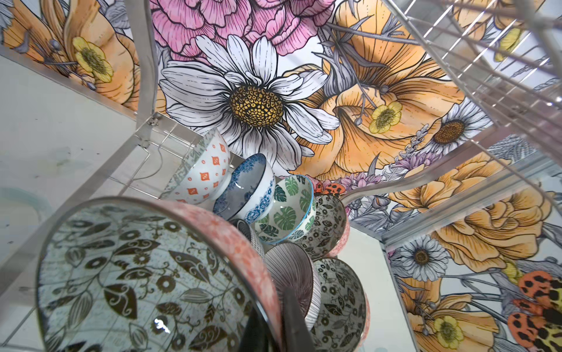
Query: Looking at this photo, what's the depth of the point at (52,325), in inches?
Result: About 3.6in from the camera.
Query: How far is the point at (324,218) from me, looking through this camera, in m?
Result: Somewhere near 0.388m.
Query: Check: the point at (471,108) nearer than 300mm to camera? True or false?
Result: false
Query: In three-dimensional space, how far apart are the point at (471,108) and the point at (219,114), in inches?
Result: approx 19.1in
